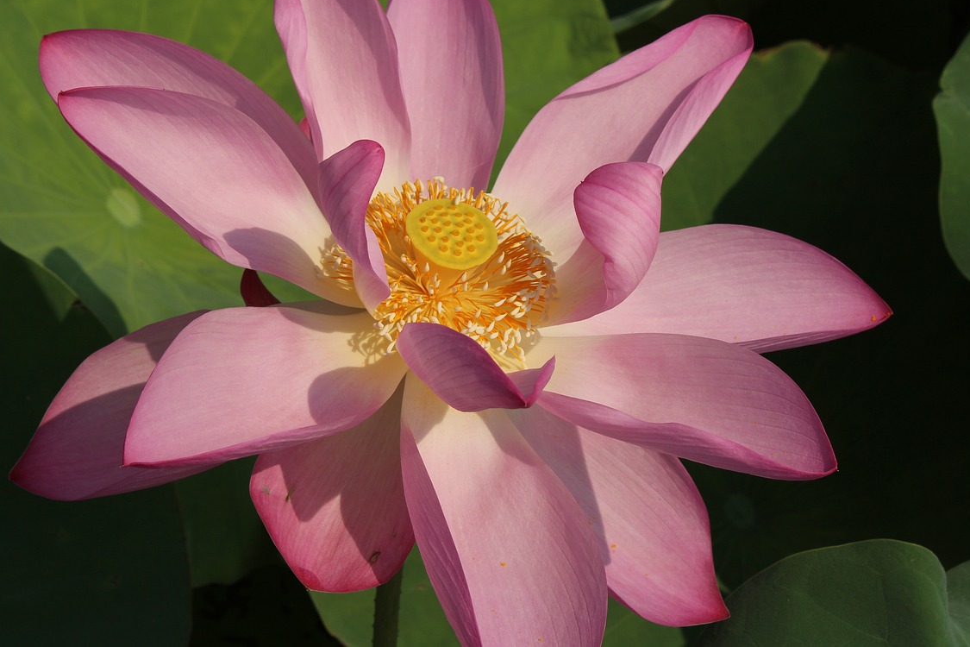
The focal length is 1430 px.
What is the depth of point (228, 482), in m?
0.45
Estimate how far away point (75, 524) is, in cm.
38.0
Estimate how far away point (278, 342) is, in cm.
33.7
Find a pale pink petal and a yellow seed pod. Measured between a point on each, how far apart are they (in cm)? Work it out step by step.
Pale pink petal: pixel (741, 292), depth ≈ 36.8 cm
Yellow seed pod: pixel (452, 234), depth ≈ 37.1 cm
Offset in the image plane ≈ 7.6 cm
Depth offset = 37.1 - 36.8 = 0.3 cm
Total distance = √(offset in the image plane² + depth offset²) = √(7.6² + 0.3²) = 7.6 cm
